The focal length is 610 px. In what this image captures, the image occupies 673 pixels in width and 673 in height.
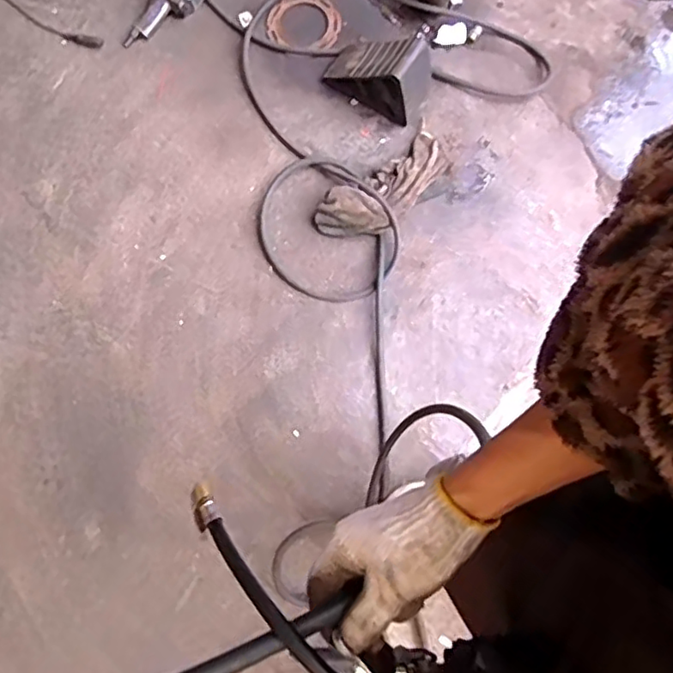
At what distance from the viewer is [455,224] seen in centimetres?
145.5

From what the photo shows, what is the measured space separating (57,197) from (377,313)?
0.84 meters

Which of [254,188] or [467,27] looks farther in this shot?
[467,27]

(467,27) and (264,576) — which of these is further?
(467,27)

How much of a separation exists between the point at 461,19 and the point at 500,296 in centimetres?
76.5

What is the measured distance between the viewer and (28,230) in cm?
143.9

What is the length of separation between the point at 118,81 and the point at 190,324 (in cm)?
68.2

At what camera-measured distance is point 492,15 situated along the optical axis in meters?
1.63

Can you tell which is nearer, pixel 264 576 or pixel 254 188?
pixel 264 576

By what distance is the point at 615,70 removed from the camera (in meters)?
1.61

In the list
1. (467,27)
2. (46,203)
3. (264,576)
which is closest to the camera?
(264,576)

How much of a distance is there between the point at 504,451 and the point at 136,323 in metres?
1.12

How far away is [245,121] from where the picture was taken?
149.3 centimetres

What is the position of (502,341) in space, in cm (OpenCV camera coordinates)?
(37.8, 0.8, 144.6)

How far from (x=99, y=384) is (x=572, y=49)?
1.47 meters

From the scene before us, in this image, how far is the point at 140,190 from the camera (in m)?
1.45

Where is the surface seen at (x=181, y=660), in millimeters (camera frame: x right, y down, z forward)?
(-333, 686, 1326)

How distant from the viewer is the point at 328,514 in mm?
1335

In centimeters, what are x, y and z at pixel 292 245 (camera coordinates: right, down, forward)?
(-10.7, -21.8, 143.2)

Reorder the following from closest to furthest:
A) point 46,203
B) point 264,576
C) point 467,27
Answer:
point 264,576 → point 46,203 → point 467,27

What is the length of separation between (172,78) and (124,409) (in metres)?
0.85

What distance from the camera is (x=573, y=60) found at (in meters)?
1.61

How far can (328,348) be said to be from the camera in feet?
4.56
